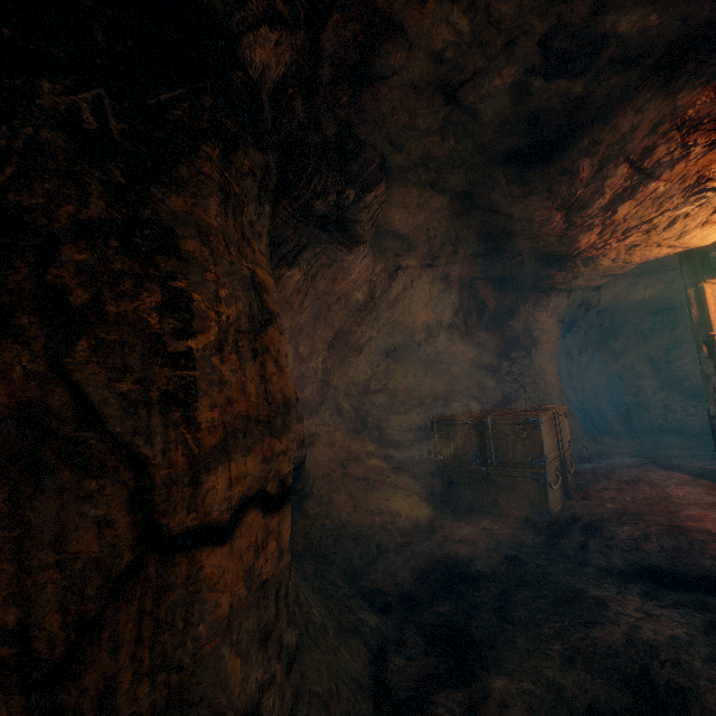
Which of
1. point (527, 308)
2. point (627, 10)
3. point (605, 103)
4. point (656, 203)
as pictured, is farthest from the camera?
point (527, 308)

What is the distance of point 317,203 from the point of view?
154 inches

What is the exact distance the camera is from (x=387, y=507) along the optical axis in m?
5.86

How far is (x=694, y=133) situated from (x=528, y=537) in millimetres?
5624

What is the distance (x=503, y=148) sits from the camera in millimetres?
4383

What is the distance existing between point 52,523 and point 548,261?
9.16 meters

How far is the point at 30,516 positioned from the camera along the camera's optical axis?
1331mm

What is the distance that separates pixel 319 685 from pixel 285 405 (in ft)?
5.95

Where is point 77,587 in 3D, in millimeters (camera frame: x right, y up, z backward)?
(-1052, -863, -1344)

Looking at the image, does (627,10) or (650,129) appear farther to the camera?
(650,129)

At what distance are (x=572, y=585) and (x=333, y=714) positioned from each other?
3021mm

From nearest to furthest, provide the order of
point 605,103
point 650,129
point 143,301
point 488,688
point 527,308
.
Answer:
1. point 143,301
2. point 488,688
3. point 605,103
4. point 650,129
5. point 527,308

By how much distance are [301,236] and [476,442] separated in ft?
15.8

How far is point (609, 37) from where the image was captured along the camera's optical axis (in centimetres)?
316

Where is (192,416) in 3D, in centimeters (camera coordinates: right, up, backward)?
(-77, -27, -166)

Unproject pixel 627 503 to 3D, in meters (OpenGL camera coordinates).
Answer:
(4.71, -2.55, -6.26)

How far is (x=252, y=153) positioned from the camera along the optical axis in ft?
7.77

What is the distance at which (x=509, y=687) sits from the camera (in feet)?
8.61

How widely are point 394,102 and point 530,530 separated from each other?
608cm

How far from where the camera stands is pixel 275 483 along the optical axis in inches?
87.0

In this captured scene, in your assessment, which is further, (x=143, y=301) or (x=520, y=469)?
(x=520, y=469)

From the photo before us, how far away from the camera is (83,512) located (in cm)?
138

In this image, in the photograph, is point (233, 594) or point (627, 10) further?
point (627, 10)
